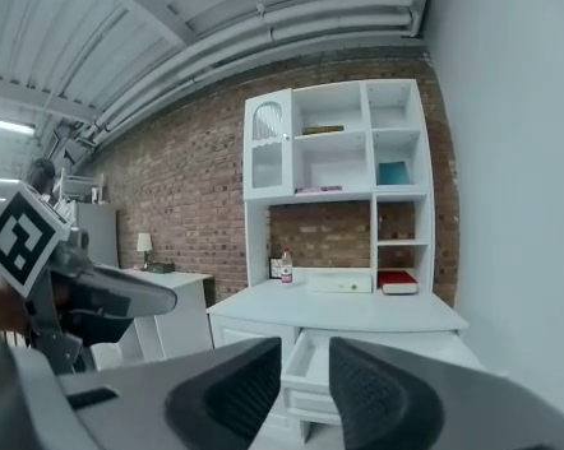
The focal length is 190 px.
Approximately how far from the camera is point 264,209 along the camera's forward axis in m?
1.338

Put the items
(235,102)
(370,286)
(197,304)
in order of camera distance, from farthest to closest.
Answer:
(235,102), (197,304), (370,286)

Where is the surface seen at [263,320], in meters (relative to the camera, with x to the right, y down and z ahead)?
(-0.075, 0.359, 0.673)

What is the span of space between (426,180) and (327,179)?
1.938ft

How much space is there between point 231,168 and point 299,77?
3.068 ft

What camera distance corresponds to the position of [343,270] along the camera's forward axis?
3.659 feet

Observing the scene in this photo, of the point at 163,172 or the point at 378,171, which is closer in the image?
the point at 378,171

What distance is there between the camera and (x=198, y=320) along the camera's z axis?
1.363 m

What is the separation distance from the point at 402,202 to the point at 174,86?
2.315 meters

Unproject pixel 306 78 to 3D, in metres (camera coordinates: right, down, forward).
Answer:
(0.173, -1.185, 1.354)

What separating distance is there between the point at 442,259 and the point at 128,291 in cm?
145.3

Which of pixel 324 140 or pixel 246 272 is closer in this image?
pixel 324 140

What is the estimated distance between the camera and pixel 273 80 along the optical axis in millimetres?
1457

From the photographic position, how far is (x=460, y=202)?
93.9cm

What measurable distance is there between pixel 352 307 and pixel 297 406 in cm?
44.1

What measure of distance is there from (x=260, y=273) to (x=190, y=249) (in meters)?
0.840

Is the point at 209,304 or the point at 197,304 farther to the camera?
the point at 209,304

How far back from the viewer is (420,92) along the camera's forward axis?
1.050 m

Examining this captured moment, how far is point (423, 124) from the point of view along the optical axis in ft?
2.613

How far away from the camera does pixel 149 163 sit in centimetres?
197.1

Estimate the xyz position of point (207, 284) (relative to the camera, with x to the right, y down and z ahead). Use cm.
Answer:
(-66.8, 51.9, 160.8)

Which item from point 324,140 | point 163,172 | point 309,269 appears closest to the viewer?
point 324,140

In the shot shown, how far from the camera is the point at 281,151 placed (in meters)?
1.042
